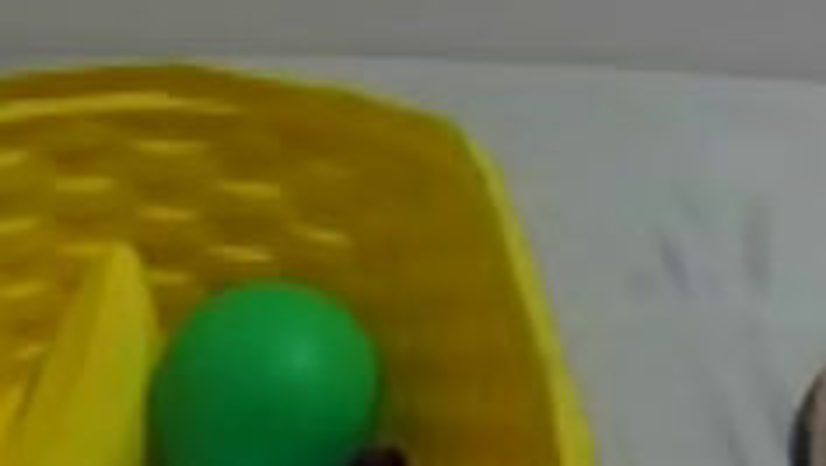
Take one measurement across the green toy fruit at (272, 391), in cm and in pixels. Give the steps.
Actual size: about 6.7 cm
Edge pixels: (156, 443), (373, 346)
Size in the image = sqrt((373 - 156)^2 + (443 - 346)^2) = 238 px
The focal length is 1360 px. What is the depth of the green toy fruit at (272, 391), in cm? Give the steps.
Depth = focal length * actual size / size in the image = 1360 * 6.7 / 238 = 38.3 cm
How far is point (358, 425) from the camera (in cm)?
37.5
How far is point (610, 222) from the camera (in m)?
0.564
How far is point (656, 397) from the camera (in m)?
0.471
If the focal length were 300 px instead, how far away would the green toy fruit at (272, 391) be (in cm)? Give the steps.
Depth = focal length * actual size / size in the image = 300 * 6.7 / 238 = 8.4 cm
